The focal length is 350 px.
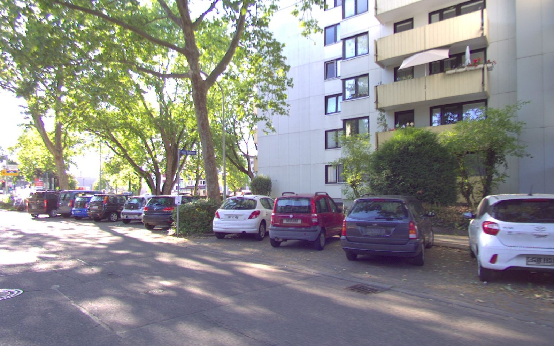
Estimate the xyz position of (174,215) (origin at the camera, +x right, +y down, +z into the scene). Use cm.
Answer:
(-383, 153, 1291)

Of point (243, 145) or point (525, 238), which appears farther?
point (243, 145)

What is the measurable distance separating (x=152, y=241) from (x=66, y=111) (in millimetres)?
17856

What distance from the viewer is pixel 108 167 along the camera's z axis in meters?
57.7

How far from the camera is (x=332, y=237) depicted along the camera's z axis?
10124mm

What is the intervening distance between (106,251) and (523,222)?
10.5 metres

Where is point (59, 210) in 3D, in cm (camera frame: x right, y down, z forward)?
(-1416, 240, 2260)

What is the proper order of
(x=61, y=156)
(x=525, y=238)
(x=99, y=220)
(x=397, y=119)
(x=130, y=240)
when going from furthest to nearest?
(x=61, y=156) > (x=397, y=119) > (x=99, y=220) > (x=130, y=240) > (x=525, y=238)

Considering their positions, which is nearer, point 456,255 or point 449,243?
point 456,255

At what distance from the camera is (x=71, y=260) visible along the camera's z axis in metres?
8.96

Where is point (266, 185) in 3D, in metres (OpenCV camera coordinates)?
(-0.90, 1.04, 29.65)

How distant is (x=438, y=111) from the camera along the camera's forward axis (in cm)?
2034

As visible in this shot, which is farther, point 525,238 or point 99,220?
point 99,220

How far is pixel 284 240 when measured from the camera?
30.6 feet

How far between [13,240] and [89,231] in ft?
13.0

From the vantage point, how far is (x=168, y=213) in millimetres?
14459

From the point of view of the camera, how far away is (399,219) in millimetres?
6892

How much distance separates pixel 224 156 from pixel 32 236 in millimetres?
10545

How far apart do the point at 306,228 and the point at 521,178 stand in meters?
11.4

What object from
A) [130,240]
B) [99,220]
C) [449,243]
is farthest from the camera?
[99,220]

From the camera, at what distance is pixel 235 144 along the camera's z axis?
50.6 metres

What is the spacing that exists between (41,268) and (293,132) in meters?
24.0

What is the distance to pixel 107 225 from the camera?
18954 mm
